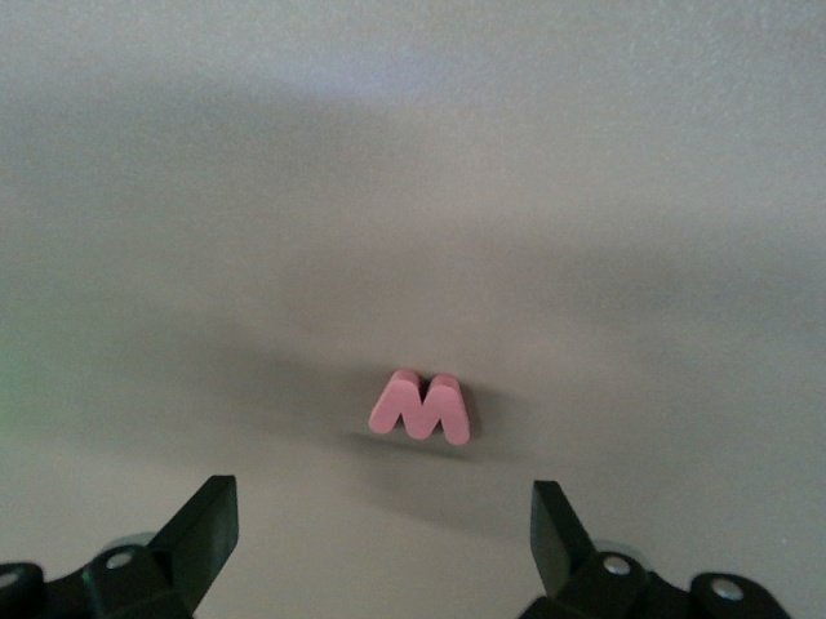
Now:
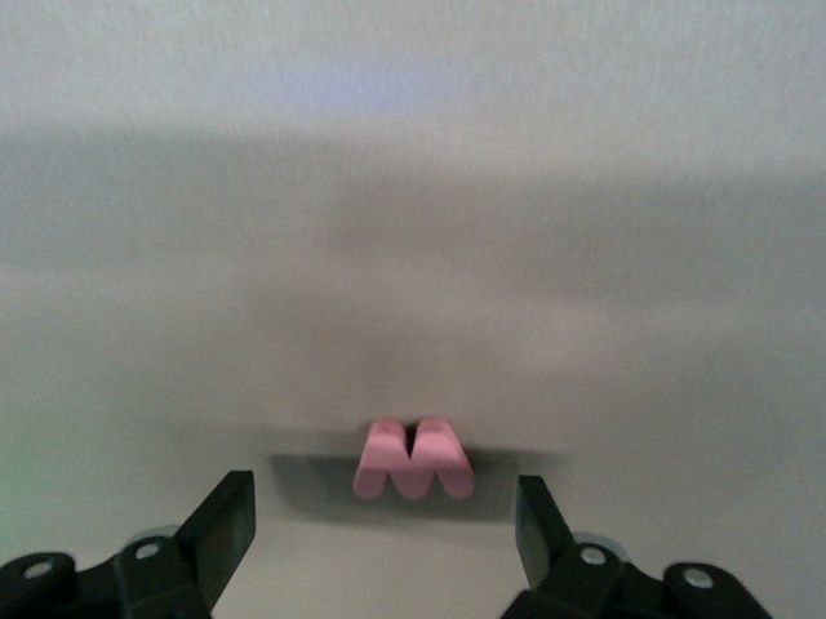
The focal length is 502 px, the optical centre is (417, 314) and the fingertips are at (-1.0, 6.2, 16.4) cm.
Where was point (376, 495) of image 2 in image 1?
[386, 431]
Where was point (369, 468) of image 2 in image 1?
[385, 407]
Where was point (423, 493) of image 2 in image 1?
[427, 435]
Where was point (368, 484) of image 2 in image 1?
[382, 420]
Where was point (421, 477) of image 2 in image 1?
[428, 421]
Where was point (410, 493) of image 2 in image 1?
[416, 434]
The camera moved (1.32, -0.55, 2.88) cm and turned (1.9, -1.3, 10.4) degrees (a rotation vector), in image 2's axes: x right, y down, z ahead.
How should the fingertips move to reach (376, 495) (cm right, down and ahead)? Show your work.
Match in image 1: (386, 431)
Lens distortion: small
Without the rotation = (386, 431) rotated by (-1.9, 1.3, -10.4) degrees = (420, 451)
Disparity in x = 420 − 376 = 44 px
Pixels from centre = 420 − 417 = 3 px
Depth = (focal length × move right − pixels from centre × move ahead) / disparity = (502 × 1.32 − 3 × 2.88) / 44 = (662.64 − 8.64) / 44 = 654 / 44 = 14.9 cm
Right of the camera = (x − centre x) × depth / focal length = (376 − 417) × 14.9 / 502 = -1.2 cm
Down from the camera = (y − centre y) × depth / focal length = (495 − 314) × 14.9 / 502 = 5.4 cm
From the fingertips = (right, down, depth) − fingertips = (-1.2, 5.4, 14.9) − (-1.0, 6.2, 16.4) = (-0.2, -0.8, -1.5) cm
Between the fingers? yes
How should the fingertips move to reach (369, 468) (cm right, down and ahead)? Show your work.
Match in image 1: (385, 407)
Lens distortion: small
Without the rotation = (385, 407) rotated by (-1.9, 1.3, -10.4) degrees = (415, 427)
Disparity in x = 415 − 369 = 46 px
Pixels from centre = 415 − 417 = -2 px
Depth = (focal length × move right − pixels from centre × move ahead) / disparity = (502 × 1.32 − (-2) × 2.88) / 46 = (662.64 − (-5.76)) / 46 = 668.4 / 46 = 14.5 cm
Right of the camera = (x − centre x) × depth / focal length = (369 − 417) × 14.5 / 502 = -1.4 cm
Down from the camera = (y − centre y) × depth / focal length = (468 − 314) × 14.5 / 502 = 4.4 cm
From the fingertips = (right, down, depth) − fingertips = (-1.4, 4.4, 14.5) − (-1.0, 6.2, 16.4) = (-0.4, -1.8, -1.9) cm
Between the fingers? no
